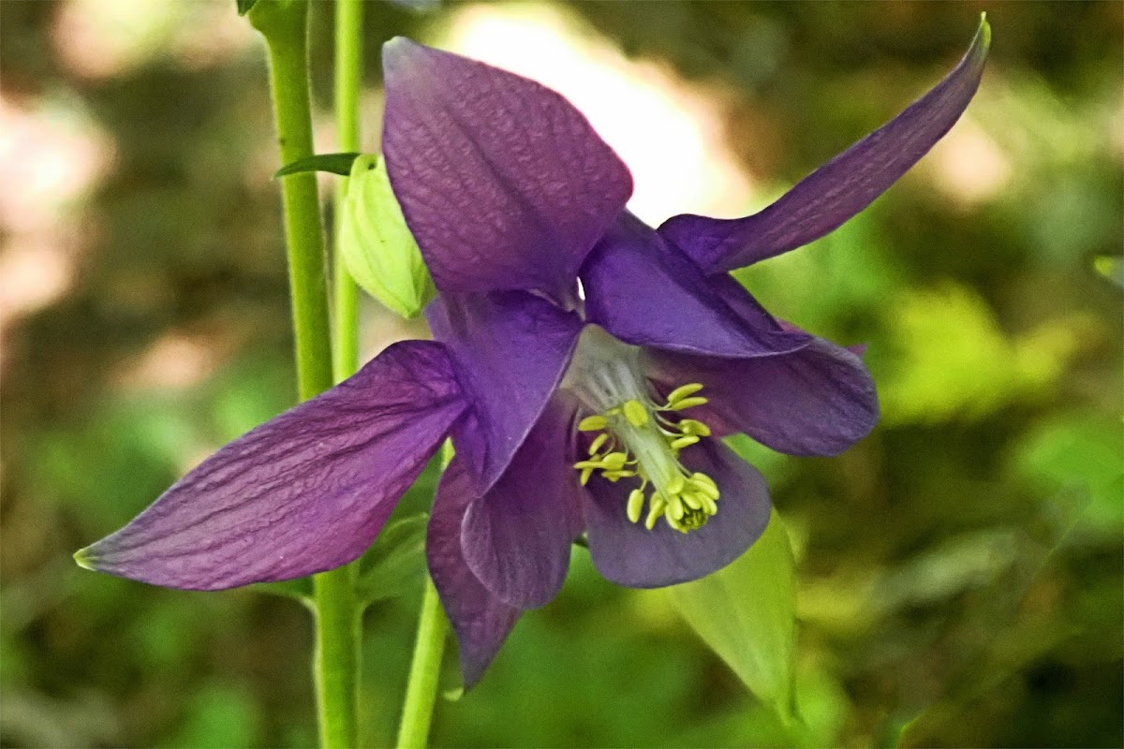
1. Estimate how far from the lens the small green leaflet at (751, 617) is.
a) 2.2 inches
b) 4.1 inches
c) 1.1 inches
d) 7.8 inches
b
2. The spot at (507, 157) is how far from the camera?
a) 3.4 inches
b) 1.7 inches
a
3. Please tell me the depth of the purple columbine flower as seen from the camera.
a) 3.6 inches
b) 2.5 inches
a
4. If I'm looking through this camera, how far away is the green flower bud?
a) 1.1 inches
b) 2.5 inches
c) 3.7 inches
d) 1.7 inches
c
